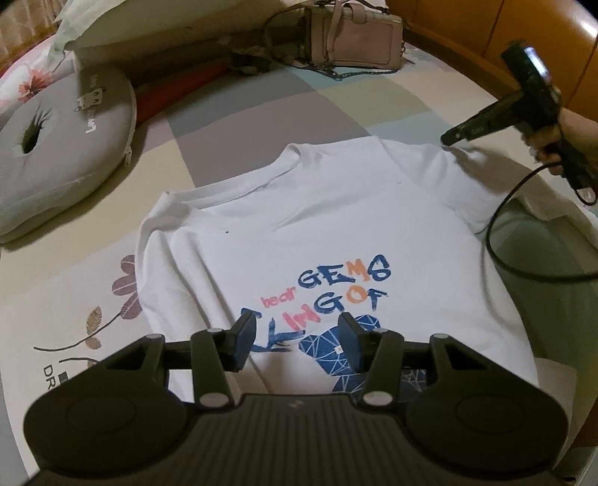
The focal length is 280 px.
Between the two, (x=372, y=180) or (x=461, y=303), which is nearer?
(x=461, y=303)

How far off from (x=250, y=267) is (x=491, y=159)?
39.5 centimetres

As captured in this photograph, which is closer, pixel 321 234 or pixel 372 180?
pixel 321 234

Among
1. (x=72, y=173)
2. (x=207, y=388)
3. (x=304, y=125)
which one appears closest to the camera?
(x=207, y=388)

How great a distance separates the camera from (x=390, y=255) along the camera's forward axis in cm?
24.9

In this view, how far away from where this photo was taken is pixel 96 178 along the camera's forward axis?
0.27m

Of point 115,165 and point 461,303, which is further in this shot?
point 115,165

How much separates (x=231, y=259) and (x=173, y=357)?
0.16 metres

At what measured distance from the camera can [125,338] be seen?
8.28 inches

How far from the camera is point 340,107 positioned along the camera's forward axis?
375mm

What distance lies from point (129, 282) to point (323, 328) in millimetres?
189

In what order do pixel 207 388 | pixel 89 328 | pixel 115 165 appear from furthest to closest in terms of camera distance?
pixel 115 165 → pixel 89 328 → pixel 207 388

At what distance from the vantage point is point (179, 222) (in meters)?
0.26

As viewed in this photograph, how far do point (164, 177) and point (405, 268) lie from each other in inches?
11.14

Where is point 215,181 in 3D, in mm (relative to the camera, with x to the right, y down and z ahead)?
(-87, -78, 293)

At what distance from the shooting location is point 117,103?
0.29 m

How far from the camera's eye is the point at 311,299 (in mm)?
228

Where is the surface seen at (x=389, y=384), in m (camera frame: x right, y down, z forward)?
(0.026, 0.036, 0.067)

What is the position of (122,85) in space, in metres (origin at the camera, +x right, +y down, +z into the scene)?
(-0.267, -0.258, 0.313)

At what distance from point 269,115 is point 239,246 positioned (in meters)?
0.21

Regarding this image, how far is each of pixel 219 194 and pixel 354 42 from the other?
42.0cm

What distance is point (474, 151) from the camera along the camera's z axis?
13.61 inches

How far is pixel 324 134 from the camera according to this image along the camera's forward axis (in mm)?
337
